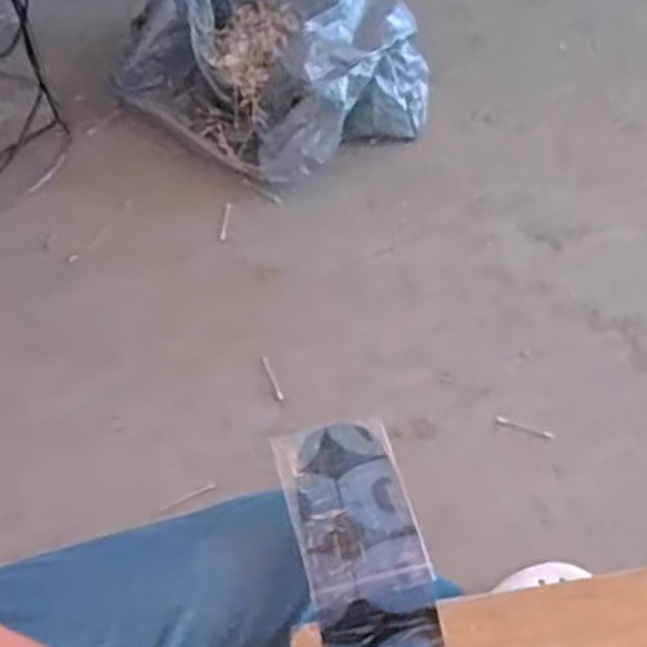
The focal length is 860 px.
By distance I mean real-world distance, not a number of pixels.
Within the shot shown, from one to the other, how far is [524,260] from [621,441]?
0.32m

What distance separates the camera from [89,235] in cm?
125.9

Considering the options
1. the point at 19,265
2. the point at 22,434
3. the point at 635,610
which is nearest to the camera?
the point at 635,610

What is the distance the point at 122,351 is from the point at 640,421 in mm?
682

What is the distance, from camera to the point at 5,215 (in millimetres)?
1279

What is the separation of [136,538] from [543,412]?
2.464 feet

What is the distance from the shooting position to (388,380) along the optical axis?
1.13 m

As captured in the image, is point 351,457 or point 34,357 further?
point 34,357

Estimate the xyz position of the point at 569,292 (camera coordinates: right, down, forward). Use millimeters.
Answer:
(350, -41, 1240)

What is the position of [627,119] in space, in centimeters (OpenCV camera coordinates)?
(50.0, -33.2, 146.6)

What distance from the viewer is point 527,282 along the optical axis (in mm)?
1256

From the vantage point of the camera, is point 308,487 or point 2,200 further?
point 2,200

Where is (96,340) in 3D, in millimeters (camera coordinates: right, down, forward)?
(-306, 24, 1155)

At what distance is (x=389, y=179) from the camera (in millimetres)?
1368

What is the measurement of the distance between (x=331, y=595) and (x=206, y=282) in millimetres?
849

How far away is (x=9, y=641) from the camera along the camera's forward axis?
1.009 ft

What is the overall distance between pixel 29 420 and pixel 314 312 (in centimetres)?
41.1

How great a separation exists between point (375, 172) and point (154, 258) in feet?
1.24

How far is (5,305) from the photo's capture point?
1195 millimetres

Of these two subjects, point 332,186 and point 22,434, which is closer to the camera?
point 22,434

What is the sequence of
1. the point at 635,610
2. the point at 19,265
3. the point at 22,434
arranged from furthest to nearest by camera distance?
1. the point at 19,265
2. the point at 22,434
3. the point at 635,610

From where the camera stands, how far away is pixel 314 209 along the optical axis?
130.8 centimetres

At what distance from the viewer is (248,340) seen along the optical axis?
1.20 meters
